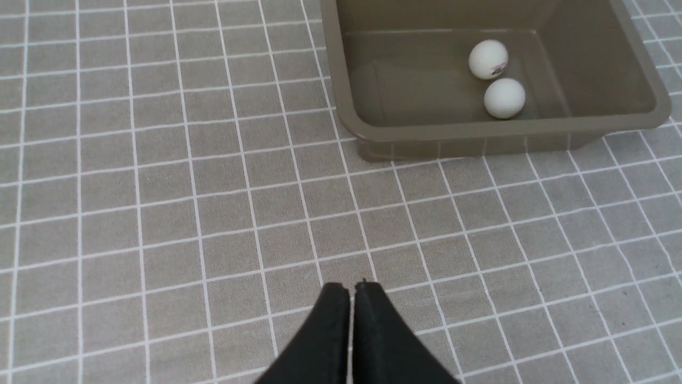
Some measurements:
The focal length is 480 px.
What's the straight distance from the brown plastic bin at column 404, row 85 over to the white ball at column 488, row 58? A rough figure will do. Roughly 4 inches in a straight line.
